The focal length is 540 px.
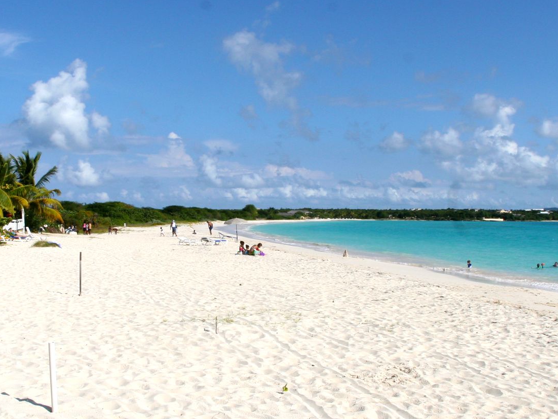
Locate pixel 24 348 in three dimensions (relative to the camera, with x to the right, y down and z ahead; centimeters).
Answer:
(-311, 171, 619)

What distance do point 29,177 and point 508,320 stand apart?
101 ft

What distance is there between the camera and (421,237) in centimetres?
5824

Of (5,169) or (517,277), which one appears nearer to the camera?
(517,277)

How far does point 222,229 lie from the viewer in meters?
68.0

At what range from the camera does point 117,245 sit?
2518cm

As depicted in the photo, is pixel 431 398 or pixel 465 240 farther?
pixel 465 240

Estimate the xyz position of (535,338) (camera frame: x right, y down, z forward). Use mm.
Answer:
(3786, 1951, 8785)

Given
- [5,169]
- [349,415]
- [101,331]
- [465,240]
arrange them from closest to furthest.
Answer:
[349,415]
[101,331]
[5,169]
[465,240]

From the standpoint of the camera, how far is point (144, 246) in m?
25.7

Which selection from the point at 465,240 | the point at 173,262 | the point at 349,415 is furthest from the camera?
the point at 465,240

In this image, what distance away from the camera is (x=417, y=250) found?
37.0 meters

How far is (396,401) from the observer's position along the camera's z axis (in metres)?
5.44

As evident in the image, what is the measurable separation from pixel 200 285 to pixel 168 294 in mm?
1644

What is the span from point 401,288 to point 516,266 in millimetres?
15691

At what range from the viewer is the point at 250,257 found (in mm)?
21940

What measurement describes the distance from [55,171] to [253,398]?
32919 mm

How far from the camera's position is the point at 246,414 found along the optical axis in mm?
4783

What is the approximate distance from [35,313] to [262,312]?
3.77 m

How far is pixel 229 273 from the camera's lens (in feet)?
49.2

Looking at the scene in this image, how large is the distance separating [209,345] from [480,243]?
150 ft

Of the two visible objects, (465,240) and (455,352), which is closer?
(455,352)

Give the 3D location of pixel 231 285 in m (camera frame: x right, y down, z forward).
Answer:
(-1.12, 1.77, 12.43)
